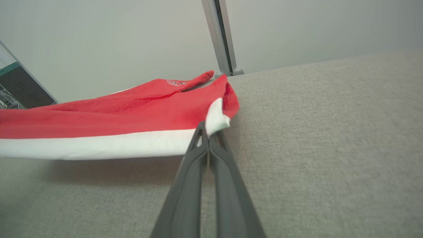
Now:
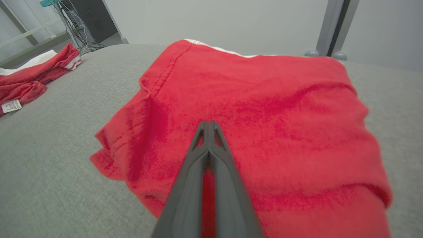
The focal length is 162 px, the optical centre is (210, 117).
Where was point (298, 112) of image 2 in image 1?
[133, 128]
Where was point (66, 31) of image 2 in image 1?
out of view
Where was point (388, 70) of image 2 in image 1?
[236, 77]
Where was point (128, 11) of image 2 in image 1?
[58, 79]
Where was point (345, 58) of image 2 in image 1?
[243, 71]
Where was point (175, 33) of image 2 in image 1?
[108, 87]
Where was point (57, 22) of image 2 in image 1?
out of view
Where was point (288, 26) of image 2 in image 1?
[193, 60]
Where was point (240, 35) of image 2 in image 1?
[162, 75]
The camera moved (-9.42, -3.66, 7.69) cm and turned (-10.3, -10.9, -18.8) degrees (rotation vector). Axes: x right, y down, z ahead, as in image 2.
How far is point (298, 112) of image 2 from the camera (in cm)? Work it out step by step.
Match in image 1: (133, 128)
Lens distortion: small
Without the rotation = (133, 128) rotated by (10.3, 10.9, 18.8) degrees = (172, 80)
Shift in x = 172 - 298 = -126 px
Pixels from centre = 172 - 210 = -38 px
Depth = (focal length * move right - pixels from centre * move ahead) / shift = (162 * (-9.42) - (-38) * 7.69) / (-126) = (-1526.04 - (-292.22)) / (-126) = -1233.82 / (-126) = 9.8 cm
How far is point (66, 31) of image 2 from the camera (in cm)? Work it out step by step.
Match in image 1: out of view, so can't triangulate
Estimated depth ~ 221.9 cm
